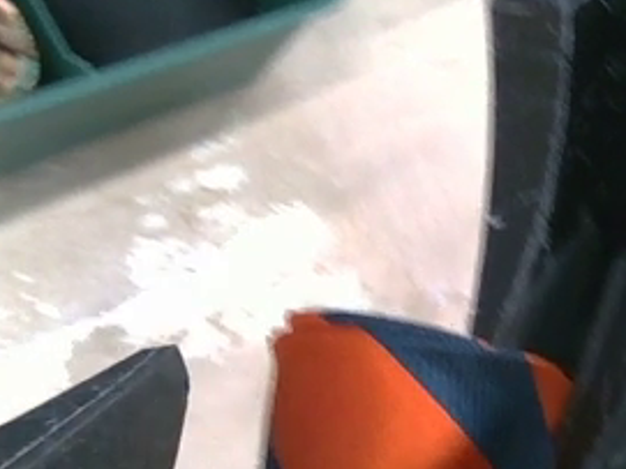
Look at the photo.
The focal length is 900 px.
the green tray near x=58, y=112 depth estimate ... 33 cm
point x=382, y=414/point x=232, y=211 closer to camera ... Point x=382, y=414
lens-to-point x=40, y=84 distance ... 34 cm
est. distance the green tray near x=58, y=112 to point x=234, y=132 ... 10 cm
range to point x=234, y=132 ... 42 cm
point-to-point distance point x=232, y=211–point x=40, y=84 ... 10 cm
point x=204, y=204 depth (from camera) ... 40 cm
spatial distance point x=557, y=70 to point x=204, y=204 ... 25 cm
